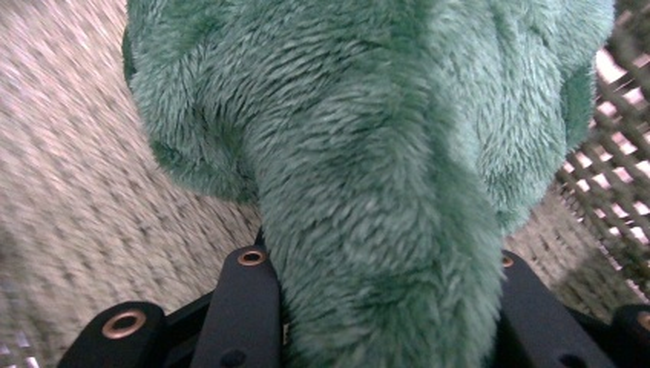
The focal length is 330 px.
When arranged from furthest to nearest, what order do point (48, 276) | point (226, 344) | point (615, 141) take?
point (48, 276)
point (615, 141)
point (226, 344)

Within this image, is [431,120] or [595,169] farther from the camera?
[595,169]

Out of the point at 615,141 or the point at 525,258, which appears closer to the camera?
the point at 615,141

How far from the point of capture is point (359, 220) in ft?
0.21

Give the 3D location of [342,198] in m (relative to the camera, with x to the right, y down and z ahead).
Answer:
(0.003, 0.003, 0.065)

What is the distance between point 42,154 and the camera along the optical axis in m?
0.18

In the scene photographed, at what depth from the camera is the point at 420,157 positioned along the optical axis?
2.54 inches

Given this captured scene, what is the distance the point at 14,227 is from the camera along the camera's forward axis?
0.563ft

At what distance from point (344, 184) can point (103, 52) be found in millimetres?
201

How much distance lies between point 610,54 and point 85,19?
26.4cm

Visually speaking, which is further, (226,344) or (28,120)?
(28,120)

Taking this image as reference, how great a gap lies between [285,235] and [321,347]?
23 mm

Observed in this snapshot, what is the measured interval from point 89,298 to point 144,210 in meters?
0.05

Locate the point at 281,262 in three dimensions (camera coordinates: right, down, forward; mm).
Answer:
(-10, 17, 72)

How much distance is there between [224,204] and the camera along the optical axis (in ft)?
0.58

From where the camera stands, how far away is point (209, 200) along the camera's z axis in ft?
0.58

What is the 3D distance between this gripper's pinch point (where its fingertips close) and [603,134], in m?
0.11

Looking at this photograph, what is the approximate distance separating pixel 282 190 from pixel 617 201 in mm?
160

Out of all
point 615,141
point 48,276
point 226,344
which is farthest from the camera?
point 48,276

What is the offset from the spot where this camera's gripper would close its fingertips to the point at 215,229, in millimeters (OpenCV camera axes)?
(-67, 16, 60)

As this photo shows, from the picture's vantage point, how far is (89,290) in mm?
166

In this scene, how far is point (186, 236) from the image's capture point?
172mm

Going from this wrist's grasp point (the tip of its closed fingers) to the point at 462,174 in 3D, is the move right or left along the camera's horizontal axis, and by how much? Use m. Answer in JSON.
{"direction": "right", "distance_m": 0.018}

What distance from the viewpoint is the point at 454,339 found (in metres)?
0.06

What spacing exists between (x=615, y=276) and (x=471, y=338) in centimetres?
16.5

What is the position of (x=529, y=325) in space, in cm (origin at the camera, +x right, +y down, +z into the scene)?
(3.6, 2.5, 5.9)

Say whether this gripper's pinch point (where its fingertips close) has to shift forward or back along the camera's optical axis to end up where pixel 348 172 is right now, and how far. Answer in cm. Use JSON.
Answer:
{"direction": "back", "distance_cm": 4.8}
